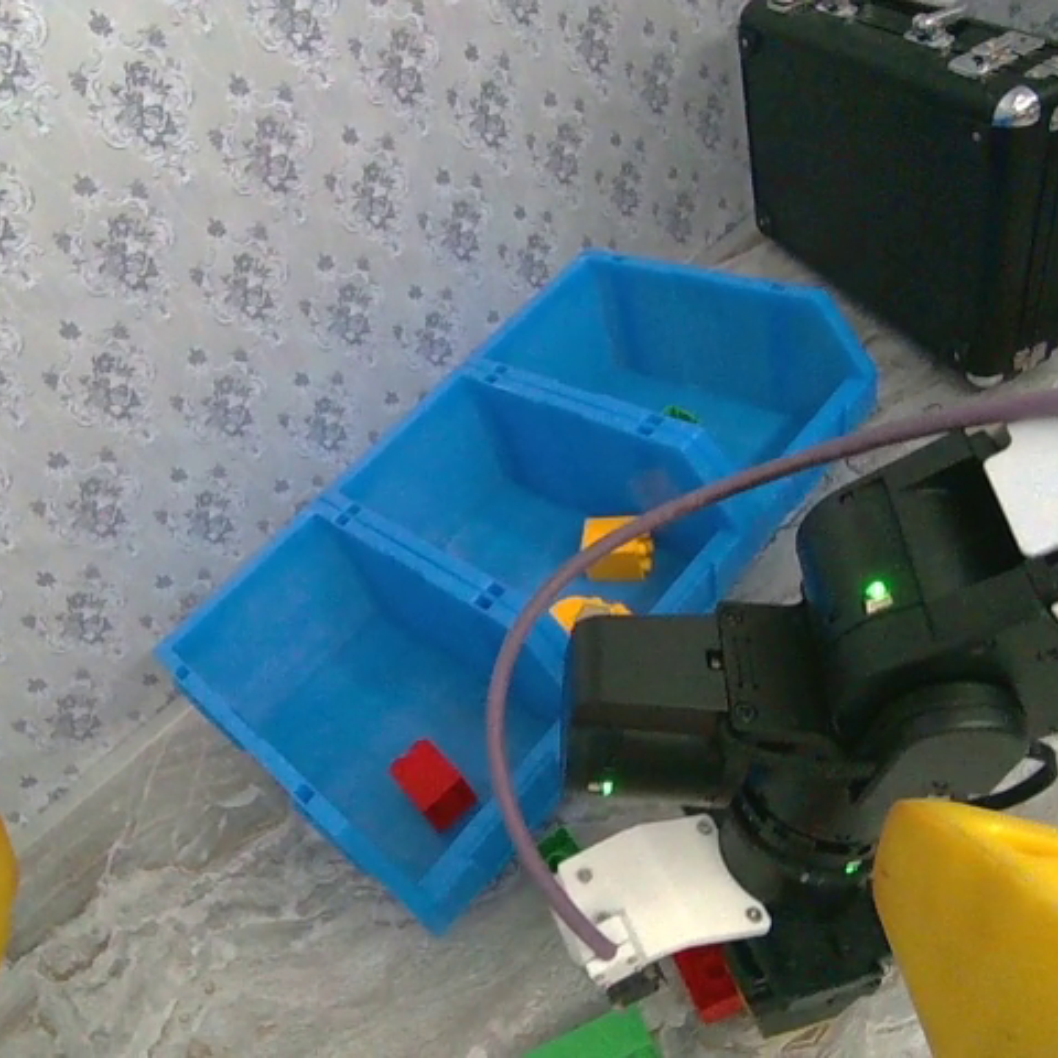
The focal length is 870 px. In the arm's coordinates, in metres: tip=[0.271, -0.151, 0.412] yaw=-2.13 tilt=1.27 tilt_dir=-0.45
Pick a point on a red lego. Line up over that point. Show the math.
Red lego: at (426, 783)
Going straight down, the gripper lands: below the image
Gap right in the image ≈ -0.136 m
Gap up in the image ≈ 0.229 m
Image right, in the arm's axes = (cos(yaw), sin(yaw)) = (cos(-2.13), sin(-2.13)) = (-0.531, -0.848)
Image up, in the arm's axes = (-sin(yaw), cos(yaw)) = (0.848, -0.531)
Move = gap right · image right + gap up · image up = -0.136 · (-0.531, -0.848) + 0.229 · (0.848, -0.531) = (0.266, -0.006) m
Goal = tip + move = (0.271, -0.151) + (0.266, -0.006) = (0.537, -0.157) m
Length of the move = √(0.266² + (-0.006)²) = 0.266 m
Already lined up (within 0.02 m)? 0.266 ≥ 0.02, so no
